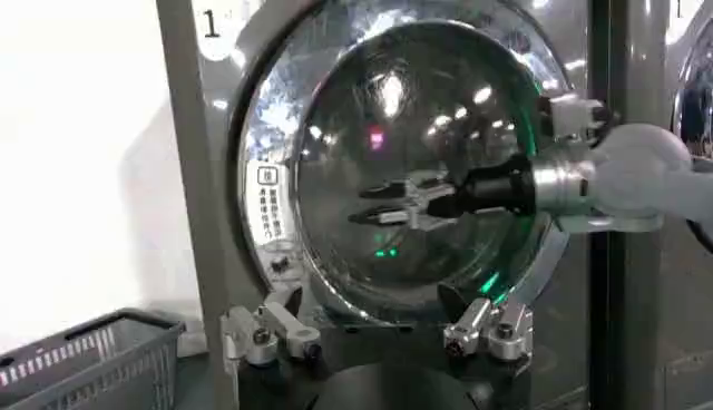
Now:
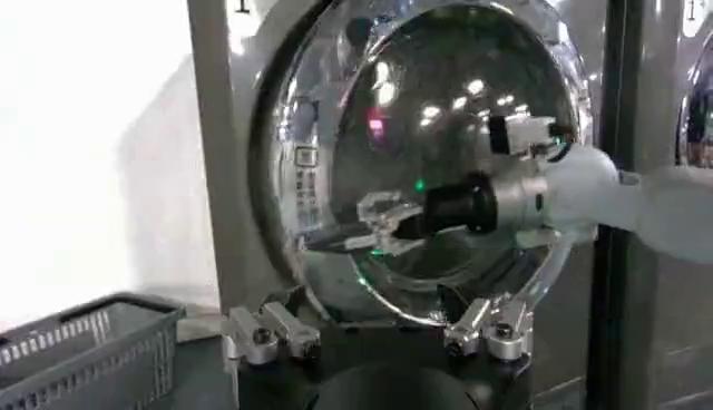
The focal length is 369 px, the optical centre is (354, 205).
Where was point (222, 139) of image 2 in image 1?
[198, 157]
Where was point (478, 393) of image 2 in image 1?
on the gripper
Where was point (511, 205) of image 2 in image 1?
moved
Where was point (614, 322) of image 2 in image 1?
[616, 328]
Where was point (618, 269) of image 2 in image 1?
[617, 272]
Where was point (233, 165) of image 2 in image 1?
[210, 182]
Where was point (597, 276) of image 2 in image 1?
[596, 281]
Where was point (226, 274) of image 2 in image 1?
[208, 290]
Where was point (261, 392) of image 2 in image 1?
on the gripper
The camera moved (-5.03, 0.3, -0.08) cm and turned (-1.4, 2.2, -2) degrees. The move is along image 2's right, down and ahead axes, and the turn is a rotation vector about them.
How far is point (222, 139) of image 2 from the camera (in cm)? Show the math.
Same point in image 1: (198, 157)
Lens distortion: small
With the camera's turn undone = (198, 157) rotated by (1.4, -2.2, 2) degrees = (182, 141)
Parallax in x = 182 − 222 = -40 px
Pixels from centre = 182 − 354 = -172 px
Depth = (focal length × move right − pixels from centre × move ahead) ÷ parallax = (369 × (-5.03) − (-172) × (-0.08)) ÷ (-40) = (-1856.07 − 13.76) ÷ (-40) = -1869.83 ÷ (-40) = 46.7 cm
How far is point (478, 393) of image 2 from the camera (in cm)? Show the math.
Same point in image 1: it moves with the camera, so can't triangulate
Depth ≈ 11.0 cm
